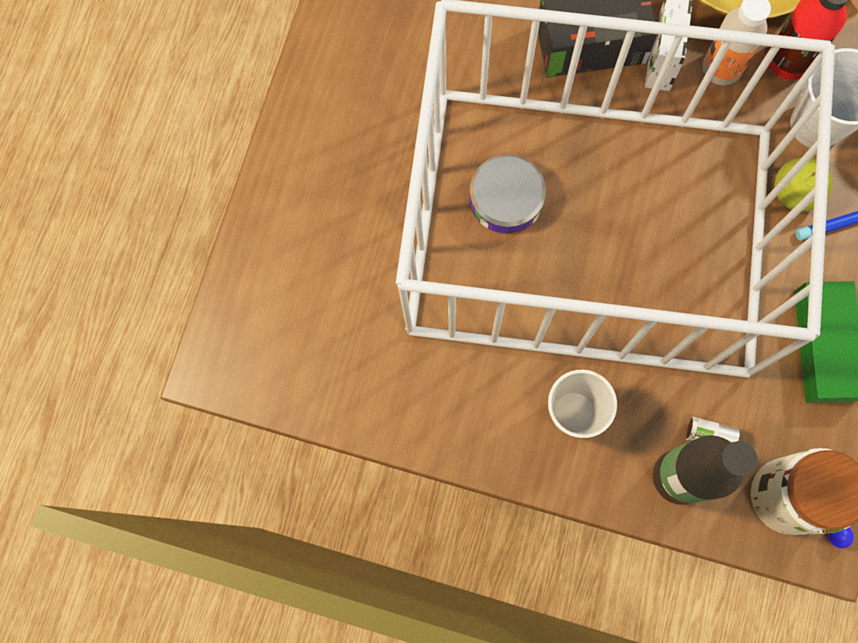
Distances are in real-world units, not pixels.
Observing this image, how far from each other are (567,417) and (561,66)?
1.331 feet

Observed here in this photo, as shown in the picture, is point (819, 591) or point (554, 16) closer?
point (554, 16)

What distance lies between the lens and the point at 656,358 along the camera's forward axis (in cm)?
111.9

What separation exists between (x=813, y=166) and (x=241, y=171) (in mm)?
643

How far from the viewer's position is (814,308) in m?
0.920

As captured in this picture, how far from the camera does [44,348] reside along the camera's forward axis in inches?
80.95

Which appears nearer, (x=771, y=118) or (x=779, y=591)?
(x=771, y=118)

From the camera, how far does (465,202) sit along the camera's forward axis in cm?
117.5

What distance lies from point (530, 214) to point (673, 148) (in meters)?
0.195

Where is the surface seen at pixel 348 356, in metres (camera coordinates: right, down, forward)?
(-0.090, 0.039, 1.139)

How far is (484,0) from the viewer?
123.0 centimetres

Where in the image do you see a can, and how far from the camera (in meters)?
(507,193), 1.139 meters

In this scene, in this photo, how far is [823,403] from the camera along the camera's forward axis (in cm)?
111.6

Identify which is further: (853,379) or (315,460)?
(315,460)

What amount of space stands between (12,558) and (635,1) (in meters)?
1.552

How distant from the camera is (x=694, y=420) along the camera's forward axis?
3.582 ft

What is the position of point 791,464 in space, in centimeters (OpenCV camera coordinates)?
(35.2, 13.9, 99.2)

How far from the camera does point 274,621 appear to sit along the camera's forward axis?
1932 millimetres

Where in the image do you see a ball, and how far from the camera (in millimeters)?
(841, 538), 1061 millimeters
